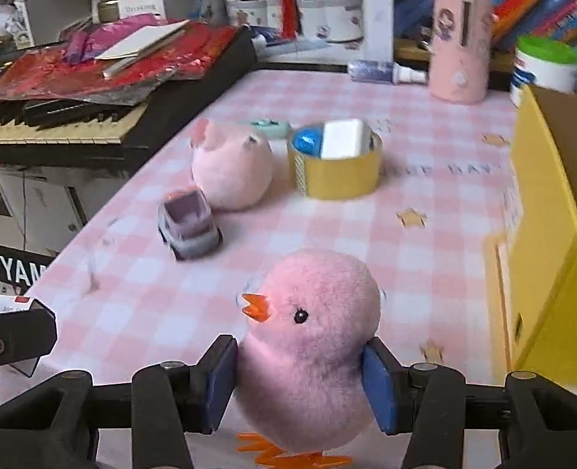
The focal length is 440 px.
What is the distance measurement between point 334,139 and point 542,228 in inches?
9.07

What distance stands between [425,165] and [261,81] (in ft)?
1.107

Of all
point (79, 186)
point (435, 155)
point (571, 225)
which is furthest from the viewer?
point (79, 186)

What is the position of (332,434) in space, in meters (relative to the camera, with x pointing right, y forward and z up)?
(0.013, 0.125, -0.059)

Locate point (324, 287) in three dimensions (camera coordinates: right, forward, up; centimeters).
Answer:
(1.0, 12.9, -1.5)

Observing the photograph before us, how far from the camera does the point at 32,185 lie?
1.194m

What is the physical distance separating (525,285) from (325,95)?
439 millimetres

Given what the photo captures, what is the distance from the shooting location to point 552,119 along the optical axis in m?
0.341

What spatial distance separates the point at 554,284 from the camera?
20.4 cm

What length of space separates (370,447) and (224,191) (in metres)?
0.244

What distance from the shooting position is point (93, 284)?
350 millimetres

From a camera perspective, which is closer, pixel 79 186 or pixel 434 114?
pixel 434 114

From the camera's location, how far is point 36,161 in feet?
1.953

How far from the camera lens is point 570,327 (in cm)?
21.3

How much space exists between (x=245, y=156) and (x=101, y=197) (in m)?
0.920

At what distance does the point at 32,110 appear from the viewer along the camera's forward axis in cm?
56.8

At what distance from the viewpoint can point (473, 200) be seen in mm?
407

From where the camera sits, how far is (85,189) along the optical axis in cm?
115.1

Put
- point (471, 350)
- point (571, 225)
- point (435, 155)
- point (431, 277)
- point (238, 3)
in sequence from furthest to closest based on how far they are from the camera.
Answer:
1. point (238, 3)
2. point (435, 155)
3. point (431, 277)
4. point (471, 350)
5. point (571, 225)

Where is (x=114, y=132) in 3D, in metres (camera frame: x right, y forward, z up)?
(-0.227, 0.549, 0.133)

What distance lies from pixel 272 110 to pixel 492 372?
0.444 m

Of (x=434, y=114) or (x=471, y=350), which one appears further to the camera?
(x=434, y=114)

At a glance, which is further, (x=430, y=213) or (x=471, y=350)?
(x=430, y=213)
